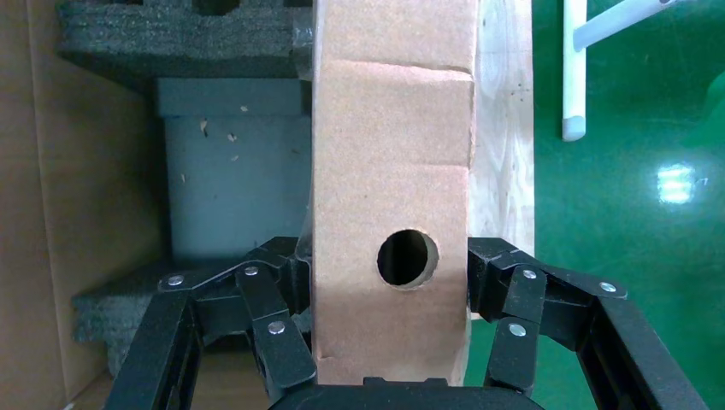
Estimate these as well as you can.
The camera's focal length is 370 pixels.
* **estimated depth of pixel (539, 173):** 1.115 m
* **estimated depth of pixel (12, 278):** 0.283 m
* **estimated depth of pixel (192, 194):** 0.436 m
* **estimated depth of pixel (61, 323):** 0.329 m
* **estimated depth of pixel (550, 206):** 1.137 m
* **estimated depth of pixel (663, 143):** 1.139 m
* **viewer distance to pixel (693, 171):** 1.157 m
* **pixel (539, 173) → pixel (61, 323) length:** 1.137 m
